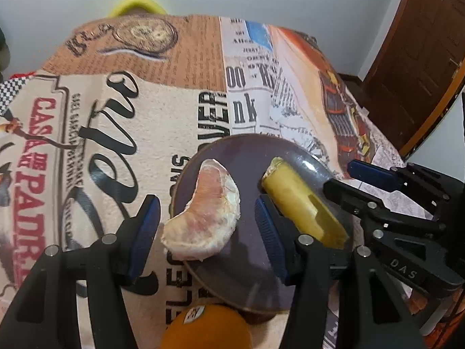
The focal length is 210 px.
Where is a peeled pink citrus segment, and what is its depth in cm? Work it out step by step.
Pixel: (207, 215)
Edge pixels: (186, 204), (233, 233)
Apparent size = √((233 − 186)² + (233 − 204)²) = 55 px
Physical size ≈ 4.5 cm
Distance from the camera = focal length × physical size ÷ apparent size = 210 × 4.5 ÷ 55 = 17.2 cm
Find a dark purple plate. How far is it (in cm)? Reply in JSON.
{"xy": [251, 265], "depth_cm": 15.8}
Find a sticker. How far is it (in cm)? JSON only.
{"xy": [194, 314], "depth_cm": 10.2}
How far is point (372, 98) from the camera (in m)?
1.557
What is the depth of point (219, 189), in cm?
18.2
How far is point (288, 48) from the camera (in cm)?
39.1
